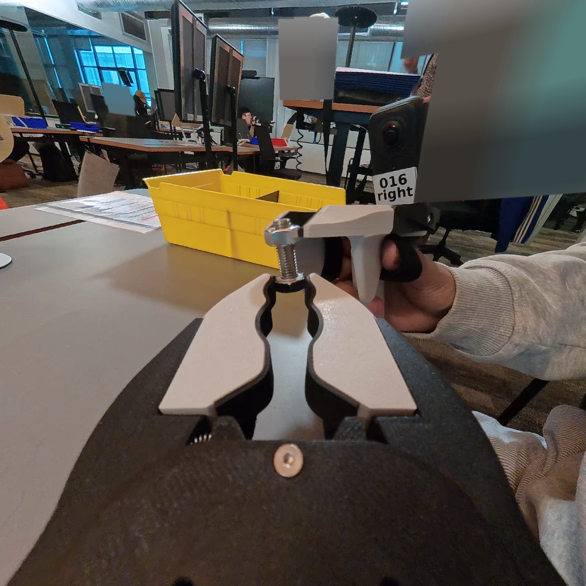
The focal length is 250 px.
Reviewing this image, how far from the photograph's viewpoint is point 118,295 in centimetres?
29.5

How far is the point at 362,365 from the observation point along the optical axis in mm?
75

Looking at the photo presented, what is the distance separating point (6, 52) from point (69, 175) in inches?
127.50

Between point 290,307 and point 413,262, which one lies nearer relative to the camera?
point 413,262

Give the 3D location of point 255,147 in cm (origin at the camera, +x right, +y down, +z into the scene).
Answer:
(-50.5, -198.1, 334.9)

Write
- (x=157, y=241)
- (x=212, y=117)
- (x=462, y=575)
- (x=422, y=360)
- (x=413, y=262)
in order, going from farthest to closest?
(x=212, y=117), (x=157, y=241), (x=413, y=262), (x=422, y=360), (x=462, y=575)

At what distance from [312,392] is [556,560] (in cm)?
21.2

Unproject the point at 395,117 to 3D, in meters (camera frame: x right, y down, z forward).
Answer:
(0.080, -0.138, 0.193)

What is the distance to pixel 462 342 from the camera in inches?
9.51

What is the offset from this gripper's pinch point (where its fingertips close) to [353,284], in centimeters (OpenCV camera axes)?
(5.0, 0.3, 5.3)

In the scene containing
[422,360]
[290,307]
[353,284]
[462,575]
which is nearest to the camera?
[462,575]

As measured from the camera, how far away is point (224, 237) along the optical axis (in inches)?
15.13

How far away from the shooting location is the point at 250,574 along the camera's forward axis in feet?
0.12

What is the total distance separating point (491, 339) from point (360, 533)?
0.26m

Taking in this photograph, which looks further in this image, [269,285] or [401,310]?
[401,310]

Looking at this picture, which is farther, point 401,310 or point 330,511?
point 401,310

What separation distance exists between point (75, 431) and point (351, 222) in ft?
0.72

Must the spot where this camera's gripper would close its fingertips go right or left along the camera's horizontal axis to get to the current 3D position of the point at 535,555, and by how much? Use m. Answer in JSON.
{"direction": "right", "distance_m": 0.042}

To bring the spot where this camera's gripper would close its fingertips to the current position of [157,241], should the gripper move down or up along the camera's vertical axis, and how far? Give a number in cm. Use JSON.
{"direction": "up", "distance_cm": 8.2}

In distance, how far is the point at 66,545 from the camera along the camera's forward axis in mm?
43

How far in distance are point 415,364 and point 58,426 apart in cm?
22.7

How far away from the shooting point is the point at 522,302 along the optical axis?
22.2cm

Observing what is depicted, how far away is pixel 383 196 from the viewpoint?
9.10 inches

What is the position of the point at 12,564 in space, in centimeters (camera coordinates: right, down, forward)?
(-13.1, 12.7, 11.5)

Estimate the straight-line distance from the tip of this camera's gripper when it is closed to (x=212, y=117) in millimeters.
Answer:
1377

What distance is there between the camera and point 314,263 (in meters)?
0.18

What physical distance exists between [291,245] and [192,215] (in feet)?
1.03
